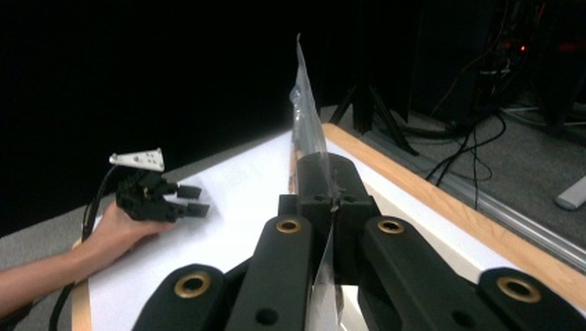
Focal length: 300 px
**Question:** Give me the range from the camera to the point at (499, 226).
**Answer:** Somewhere near 18.1 in.

**Question:** Say the depth of the point at (32, 84).
**Answer:** Estimated at 39.2 in.

**Question:** For this image, determine the depth of the point at (209, 134).
**Answer:** That's 56.1 in.

**Question:** Which is farther out, the point at (389, 236) or the point at (98, 64)?
**Answer:** the point at (98, 64)

**Question:** What's the depth of the point at (539, 113) in this frame?
**Answer:** Roughly 66.2 in from the viewpoint.

**Question:** What's the camera's distance to the point at (571, 240)?
**Answer:** Estimated at 41.7 in.

**Question:** Report the point-to-point distance between the point at (539, 113) and the point at (98, 64).
**Answer:** Best guess: 85.7 in.

